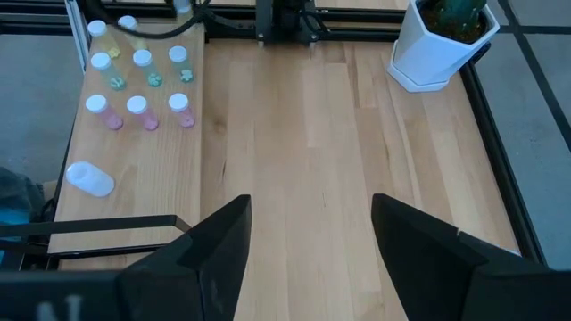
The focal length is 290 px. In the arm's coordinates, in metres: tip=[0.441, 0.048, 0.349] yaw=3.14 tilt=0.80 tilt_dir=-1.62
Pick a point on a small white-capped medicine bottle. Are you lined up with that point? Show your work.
Small white-capped medicine bottle: pixel (86, 176)
Where the gripper would land if lowered straight down: (280, 272)
Offset right in the image ~ -0.250 m
Offset up in the image ~ 0.104 m
Image right, in the arm's axes = (cos(yaw), sin(yaw)) = (cos(3.14), sin(3.14)) = (-1.000, 0.002)
Image up, in the arm's axes = (-sin(yaw), cos(yaw)) = (-0.002, -1.000)
Move = offset right * image right + offset up * image up = -0.250 * (-1.000, 0.002) + 0.104 * (-0.002, -1.000) = (0.250, -0.104) m
Goal = tip + move = (0.441, 0.048) + (0.250, -0.104) = (0.691, -0.056) m
Distance to move = sqrt(0.250**2 + (-0.104)**2) = 0.271 m
Lined up (within 0.02 m)? 0.271 >= 0.02, so no
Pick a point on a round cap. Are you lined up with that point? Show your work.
Round cap: pixel (137, 102)
Where the gripper would land if lowered straight down: (280, 272)
Offset right in the image ~ -0.205 m
Offset up in the image ~ 0.214 m
Image right, in the arm's axes = (cos(yaw), sin(yaw)) = (cos(3.14), sin(3.14)) = (-1.000, 0.002)
Image up, in the arm's axes = (-sin(yaw), cos(yaw)) = (-0.002, -1.000)
Move = offset right * image right + offset up * image up = -0.205 * (-1.000, 0.002) + 0.214 * (-0.002, -1.000) = (0.205, -0.214) m
Goal = tip + move = (0.441, 0.048) + (0.205, -0.214) = (0.646, -0.166) m
Distance to move = sqrt(0.205**2 + (-0.214)**2) = 0.296 m
Lined up (within 0.02 m)? 0.296 >= 0.02, so no
